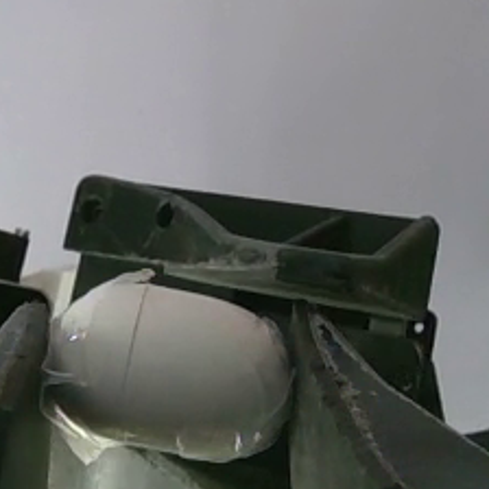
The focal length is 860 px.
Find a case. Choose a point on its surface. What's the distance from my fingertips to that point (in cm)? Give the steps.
Where the fingertips would meet: at (181, 322), depth: about 14.9 cm
Case: at (167, 365), depth: about 12.5 cm
Forward = object depth - fingertip depth = 12.5 - 14.9 = -2.4 cm
Right of the fingertips: about -0.2 cm
Down from the fingertips: about 0.3 cm
Total distance = sqrt(forward^2 + right^2 + down^2) = sqrt((-2.4)^2 + (-0.2)^2 + 0.3^2) = 2.4 cm
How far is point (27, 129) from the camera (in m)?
0.715
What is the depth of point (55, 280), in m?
0.269
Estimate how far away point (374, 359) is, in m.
0.201
